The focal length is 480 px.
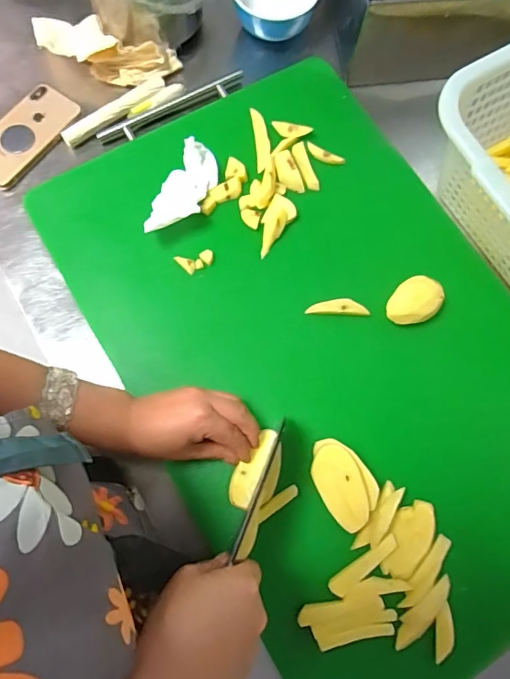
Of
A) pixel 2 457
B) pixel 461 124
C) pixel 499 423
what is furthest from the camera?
pixel 499 423

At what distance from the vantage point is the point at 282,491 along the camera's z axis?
0.452 meters

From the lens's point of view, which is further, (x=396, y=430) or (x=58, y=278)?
(x=58, y=278)

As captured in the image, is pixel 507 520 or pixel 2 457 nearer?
pixel 2 457

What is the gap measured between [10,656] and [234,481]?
0.904ft

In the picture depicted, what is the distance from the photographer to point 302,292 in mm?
517

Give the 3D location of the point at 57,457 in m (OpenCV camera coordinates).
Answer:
(-0.111, 0.066, 0.270)

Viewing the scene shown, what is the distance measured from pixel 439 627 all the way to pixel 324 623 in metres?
0.103

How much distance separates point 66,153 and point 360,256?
1.218 ft

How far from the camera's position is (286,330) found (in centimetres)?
50.7

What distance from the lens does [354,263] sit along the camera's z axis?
53.5cm

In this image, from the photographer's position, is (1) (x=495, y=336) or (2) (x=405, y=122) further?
(2) (x=405, y=122)

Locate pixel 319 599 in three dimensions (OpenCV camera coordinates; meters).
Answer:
(0.058, 0.235, 0.432)

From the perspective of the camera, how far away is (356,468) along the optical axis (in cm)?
44.5

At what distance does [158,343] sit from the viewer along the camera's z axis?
51.4 cm

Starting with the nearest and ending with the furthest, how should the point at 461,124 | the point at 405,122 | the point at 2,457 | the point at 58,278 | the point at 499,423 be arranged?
the point at 2,457 → the point at 461,124 → the point at 499,423 → the point at 58,278 → the point at 405,122

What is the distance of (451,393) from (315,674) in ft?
0.933

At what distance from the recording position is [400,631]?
42.3 centimetres

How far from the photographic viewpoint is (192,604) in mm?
313

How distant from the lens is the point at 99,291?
21.01 inches

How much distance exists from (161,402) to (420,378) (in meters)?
0.260

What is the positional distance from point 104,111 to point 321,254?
31.1 centimetres

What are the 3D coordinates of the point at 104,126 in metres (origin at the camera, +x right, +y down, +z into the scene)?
(-0.180, -0.255, 0.574)
